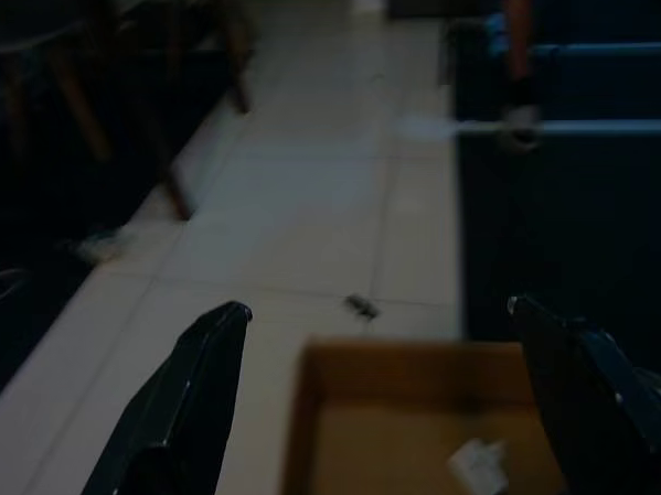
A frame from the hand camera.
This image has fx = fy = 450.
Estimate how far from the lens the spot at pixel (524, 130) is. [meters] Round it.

1.26 meters.

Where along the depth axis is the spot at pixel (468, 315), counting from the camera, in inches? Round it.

It's about 36 inches away.

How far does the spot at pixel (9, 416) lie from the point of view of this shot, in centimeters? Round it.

89 centimeters from the camera.

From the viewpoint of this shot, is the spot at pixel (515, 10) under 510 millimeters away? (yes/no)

no

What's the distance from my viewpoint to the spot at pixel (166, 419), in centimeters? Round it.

Roughly 7 centimeters.

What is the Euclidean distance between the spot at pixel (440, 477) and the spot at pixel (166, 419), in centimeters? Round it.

It comes to 76 centimeters.

